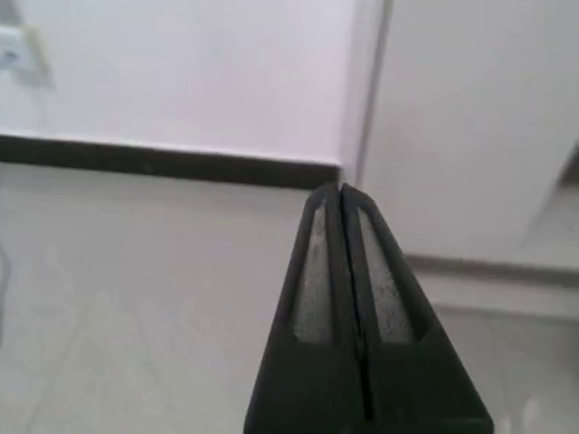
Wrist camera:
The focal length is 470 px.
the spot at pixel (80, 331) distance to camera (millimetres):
657
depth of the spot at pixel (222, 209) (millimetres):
800
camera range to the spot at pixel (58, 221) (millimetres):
775
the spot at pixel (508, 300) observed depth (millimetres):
701
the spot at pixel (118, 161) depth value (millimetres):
821
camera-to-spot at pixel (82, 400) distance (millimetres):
599
